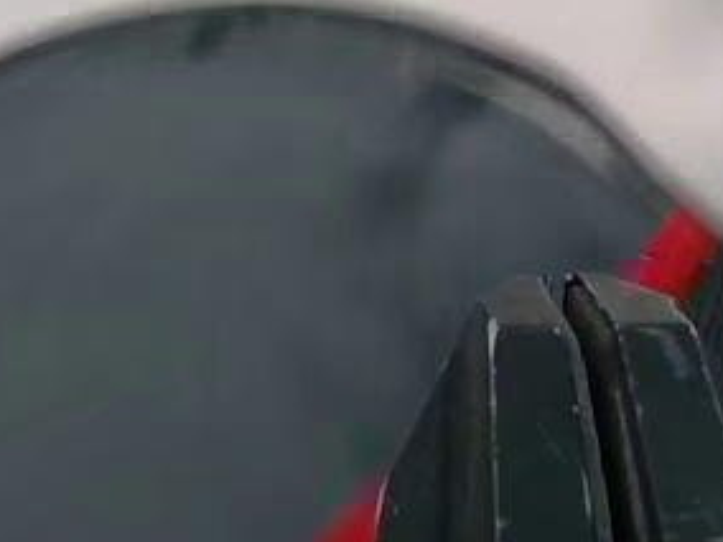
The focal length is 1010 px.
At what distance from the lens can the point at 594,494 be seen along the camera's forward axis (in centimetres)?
6.4

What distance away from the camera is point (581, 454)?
66mm

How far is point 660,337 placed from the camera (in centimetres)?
7.6

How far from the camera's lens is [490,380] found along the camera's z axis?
0.073 m

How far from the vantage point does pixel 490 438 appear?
68 millimetres

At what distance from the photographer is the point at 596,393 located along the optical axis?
73 millimetres

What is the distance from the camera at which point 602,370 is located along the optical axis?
0.074 m

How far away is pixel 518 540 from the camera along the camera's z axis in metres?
0.061
